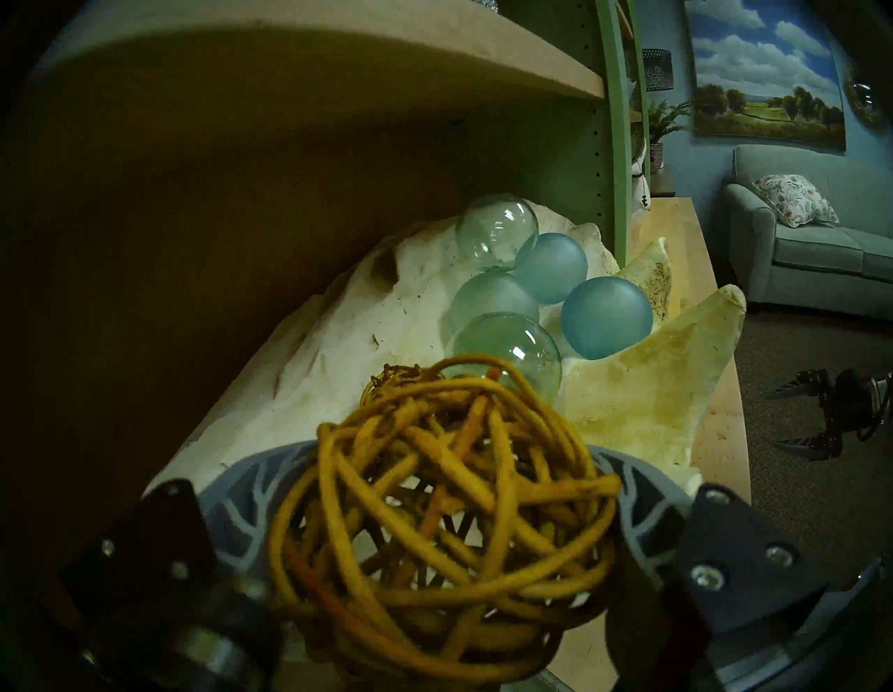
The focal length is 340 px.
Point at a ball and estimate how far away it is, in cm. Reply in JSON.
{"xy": [606, 313], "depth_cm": 30.9}
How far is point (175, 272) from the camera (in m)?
0.270
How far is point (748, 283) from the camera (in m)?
1.681
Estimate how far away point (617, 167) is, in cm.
47.2
